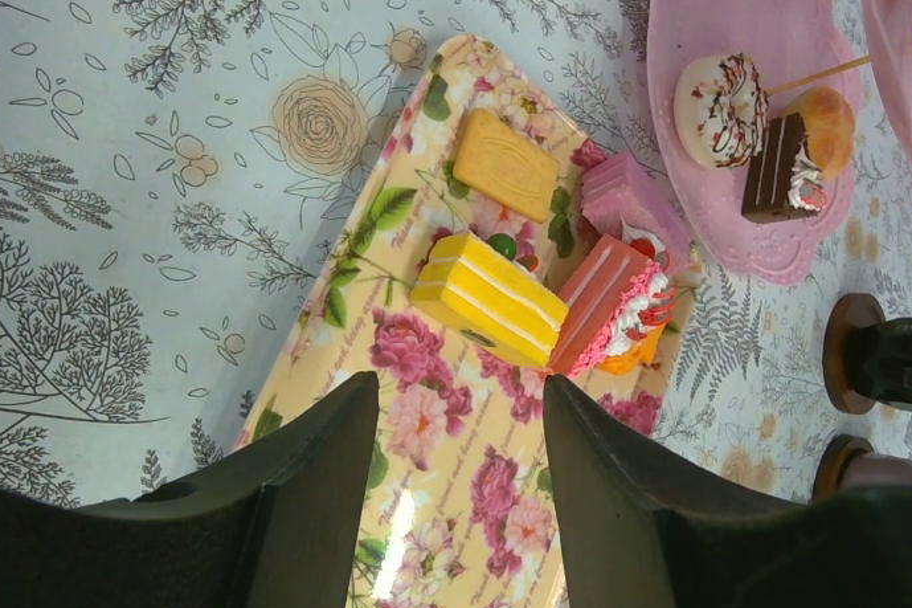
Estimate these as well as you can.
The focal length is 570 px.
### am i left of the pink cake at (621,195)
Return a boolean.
true

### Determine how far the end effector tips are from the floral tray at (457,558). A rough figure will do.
around 15 cm

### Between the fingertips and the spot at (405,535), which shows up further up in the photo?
the fingertips

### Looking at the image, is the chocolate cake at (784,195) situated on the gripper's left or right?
right

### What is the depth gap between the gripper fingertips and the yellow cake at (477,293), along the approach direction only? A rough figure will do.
around 8 cm

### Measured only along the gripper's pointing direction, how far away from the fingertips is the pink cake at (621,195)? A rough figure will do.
around 14 cm

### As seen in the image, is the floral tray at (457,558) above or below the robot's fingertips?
below

